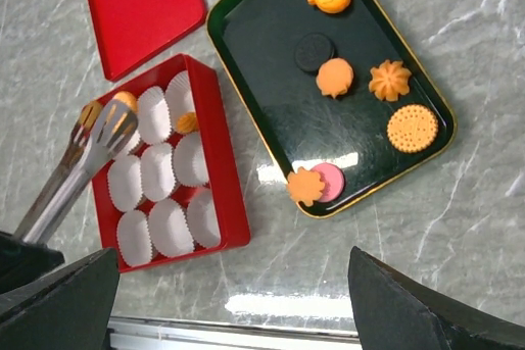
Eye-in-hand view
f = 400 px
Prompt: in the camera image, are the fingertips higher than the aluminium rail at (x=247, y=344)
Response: Yes.

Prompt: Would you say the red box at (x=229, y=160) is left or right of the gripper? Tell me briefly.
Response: Easy: left.

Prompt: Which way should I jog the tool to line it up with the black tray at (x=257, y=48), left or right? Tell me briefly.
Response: The black tray at (x=257, y=48)? right.

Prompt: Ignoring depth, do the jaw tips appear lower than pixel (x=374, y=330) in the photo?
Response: No.

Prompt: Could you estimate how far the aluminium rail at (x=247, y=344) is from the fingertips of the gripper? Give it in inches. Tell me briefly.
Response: I'd put it at 15.5 inches.

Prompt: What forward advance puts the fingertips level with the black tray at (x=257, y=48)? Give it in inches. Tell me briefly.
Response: The black tray at (x=257, y=48) is 15.7 inches ahead.

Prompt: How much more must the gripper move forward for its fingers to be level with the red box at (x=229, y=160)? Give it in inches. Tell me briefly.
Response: Still 11.5 inches.

